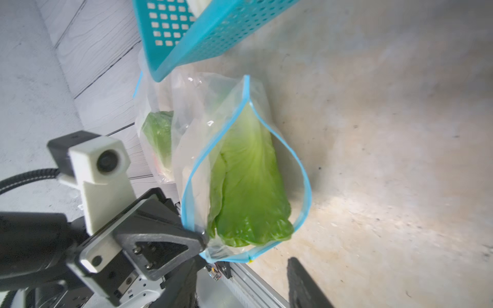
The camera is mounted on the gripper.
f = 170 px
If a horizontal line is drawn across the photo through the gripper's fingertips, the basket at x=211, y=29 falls above it.
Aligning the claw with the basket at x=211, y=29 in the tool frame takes 2.5 cm to the left and 11.4 cm up.
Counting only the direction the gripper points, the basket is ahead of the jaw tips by 9.4 cm.
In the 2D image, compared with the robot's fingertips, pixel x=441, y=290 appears lower.
